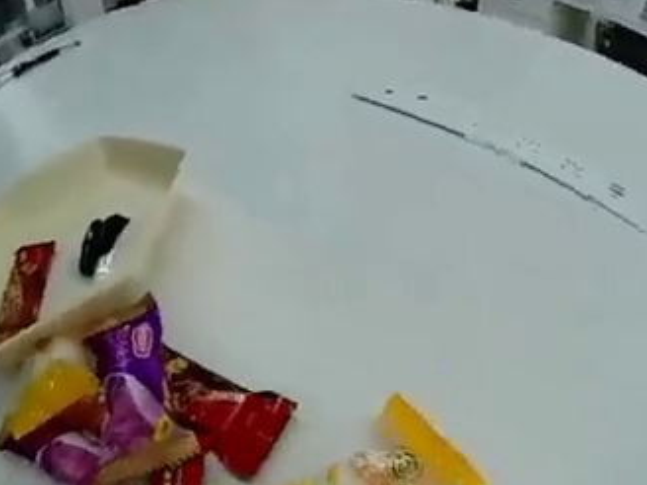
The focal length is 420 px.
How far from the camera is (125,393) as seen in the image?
5.50 inches

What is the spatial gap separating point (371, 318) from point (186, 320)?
0.097 metres

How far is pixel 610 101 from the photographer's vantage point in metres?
0.449

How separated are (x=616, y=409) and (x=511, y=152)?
0.749 feet

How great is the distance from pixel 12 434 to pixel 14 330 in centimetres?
7.5

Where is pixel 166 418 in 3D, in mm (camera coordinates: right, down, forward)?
(-62, 64, 142)

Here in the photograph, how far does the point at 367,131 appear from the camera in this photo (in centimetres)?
34.8

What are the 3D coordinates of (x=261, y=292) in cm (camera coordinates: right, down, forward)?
(-3.3, 2.6, 21.9)

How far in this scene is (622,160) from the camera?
0.326m

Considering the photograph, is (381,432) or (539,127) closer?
(381,432)

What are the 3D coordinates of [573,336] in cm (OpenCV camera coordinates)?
(13.1, 4.4, 18.7)

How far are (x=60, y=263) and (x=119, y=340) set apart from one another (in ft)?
0.425

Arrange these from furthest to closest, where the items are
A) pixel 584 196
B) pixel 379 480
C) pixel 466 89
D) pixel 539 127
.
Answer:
pixel 466 89, pixel 539 127, pixel 584 196, pixel 379 480

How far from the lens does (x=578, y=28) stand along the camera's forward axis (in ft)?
6.574

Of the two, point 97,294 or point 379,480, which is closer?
point 379,480

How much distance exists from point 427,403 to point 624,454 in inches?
3.99

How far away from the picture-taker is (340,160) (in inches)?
12.29

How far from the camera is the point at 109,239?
0.244 metres

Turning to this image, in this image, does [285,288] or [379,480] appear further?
[285,288]

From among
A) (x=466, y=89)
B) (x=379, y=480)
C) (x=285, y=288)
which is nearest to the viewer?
(x=379, y=480)

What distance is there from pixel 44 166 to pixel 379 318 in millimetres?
308

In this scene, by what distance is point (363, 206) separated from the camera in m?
0.270

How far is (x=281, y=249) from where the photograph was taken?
0.244 m
